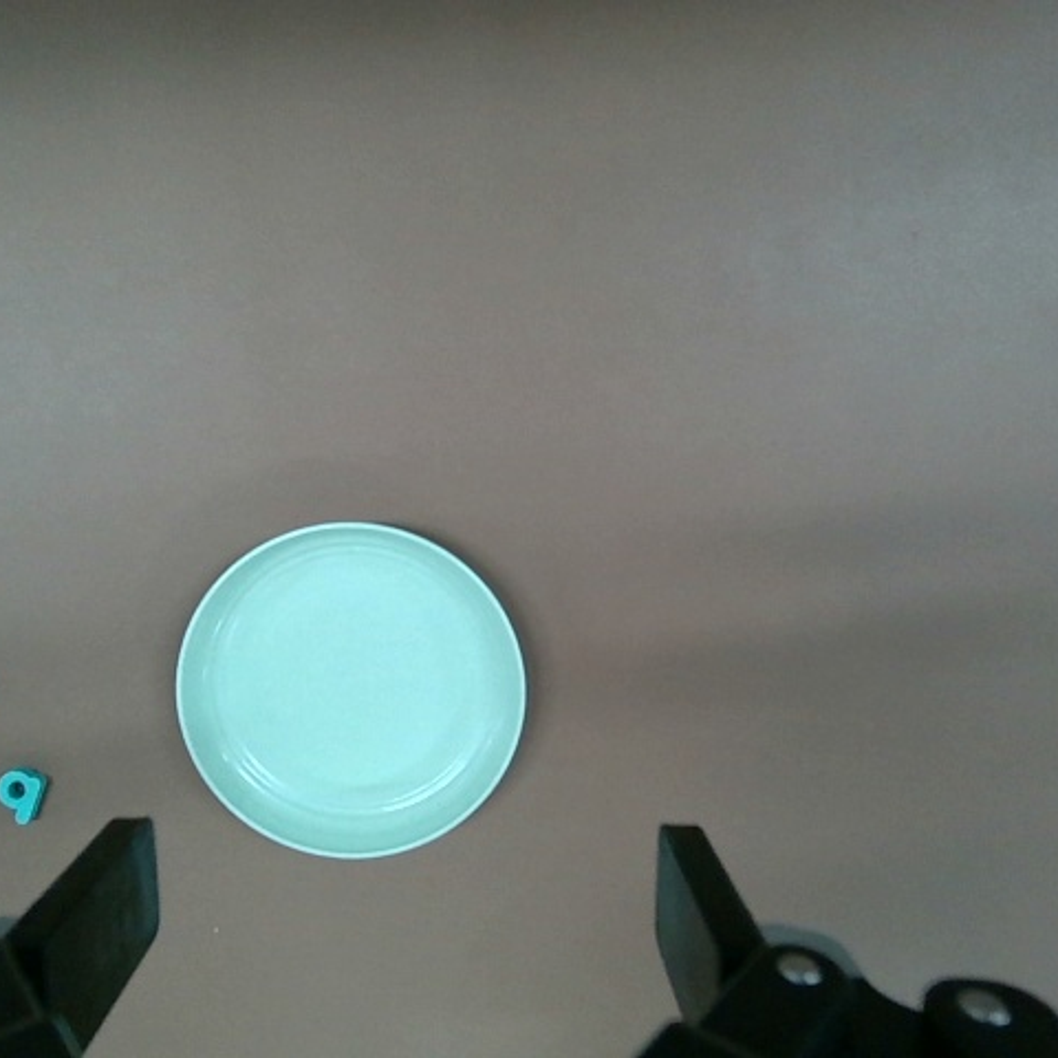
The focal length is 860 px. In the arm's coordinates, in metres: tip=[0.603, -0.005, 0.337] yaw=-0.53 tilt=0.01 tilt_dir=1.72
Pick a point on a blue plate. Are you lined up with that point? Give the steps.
Blue plate: at (349, 673)
Going straight down, the gripper lands at: (449, 575)
Error right in the image ≈ -0.060 m
Error up in the image ≈ -0.060 m
Image right, in the arm's axes = (cos(yaw), sin(yaw)) = (cos(-0.53), sin(-0.53)) = (0.863, -0.506)
Image up, in the arm's axes = (-sin(yaw), cos(yaw)) = (0.506, 0.863)
Move = error right · image right + error up · image up = -0.060 · (0.863, -0.506) + (-0.060) · (0.506, 0.863) = (-0.082, -0.021) m
Goal = tip + move = (0.603, -0.005) + (-0.082, -0.021) = (0.521, -0.026) m
Length of the move = √((-0.082)² + (-0.021)²) = 0.085 m
Lined up (within 0.02 m)? 0.085 ≥ 0.02, so no
